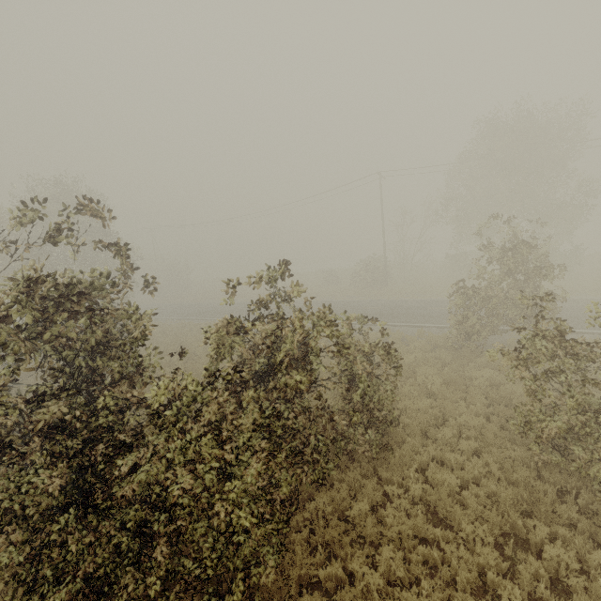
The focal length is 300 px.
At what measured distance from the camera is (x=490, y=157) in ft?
77.2

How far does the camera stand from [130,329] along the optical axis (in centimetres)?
658

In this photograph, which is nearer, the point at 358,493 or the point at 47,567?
the point at 47,567

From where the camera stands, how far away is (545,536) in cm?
587

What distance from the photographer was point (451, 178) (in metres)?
28.7

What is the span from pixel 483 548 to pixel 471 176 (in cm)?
2712

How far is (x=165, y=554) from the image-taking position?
15.0ft

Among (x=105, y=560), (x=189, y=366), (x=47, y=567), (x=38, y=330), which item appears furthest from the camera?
(x=189, y=366)

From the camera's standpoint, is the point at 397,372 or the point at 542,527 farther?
the point at 397,372

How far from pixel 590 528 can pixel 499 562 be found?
6.96 feet

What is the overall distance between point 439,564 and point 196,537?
458 centimetres

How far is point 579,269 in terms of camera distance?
91.4 ft

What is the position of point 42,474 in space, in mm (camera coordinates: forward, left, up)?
(4367, 3746, -2532)

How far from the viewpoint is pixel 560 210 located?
2286cm

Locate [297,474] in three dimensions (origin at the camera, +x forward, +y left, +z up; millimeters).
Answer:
(6027, 66, -3494)

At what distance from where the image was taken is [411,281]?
3375 cm

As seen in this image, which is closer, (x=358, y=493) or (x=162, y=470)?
(x=162, y=470)

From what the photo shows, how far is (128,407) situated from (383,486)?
21.2 feet

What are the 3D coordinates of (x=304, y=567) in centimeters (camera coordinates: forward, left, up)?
(587, -8, -522)

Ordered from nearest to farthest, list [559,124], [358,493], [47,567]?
[47,567], [358,493], [559,124]

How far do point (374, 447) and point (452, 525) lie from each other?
2.13m
